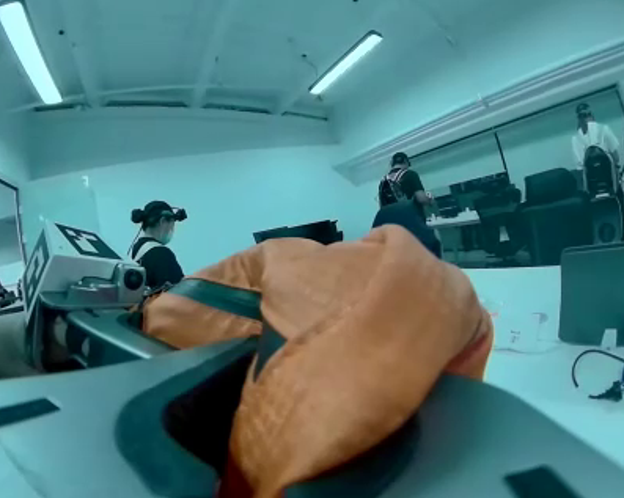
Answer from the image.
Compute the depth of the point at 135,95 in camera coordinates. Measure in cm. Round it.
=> 231
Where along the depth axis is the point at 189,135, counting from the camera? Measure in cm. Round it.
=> 276
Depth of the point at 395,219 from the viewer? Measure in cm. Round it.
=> 161
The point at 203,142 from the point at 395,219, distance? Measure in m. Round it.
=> 2.74
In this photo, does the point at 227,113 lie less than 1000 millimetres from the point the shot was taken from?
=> no
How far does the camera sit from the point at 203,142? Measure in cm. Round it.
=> 286
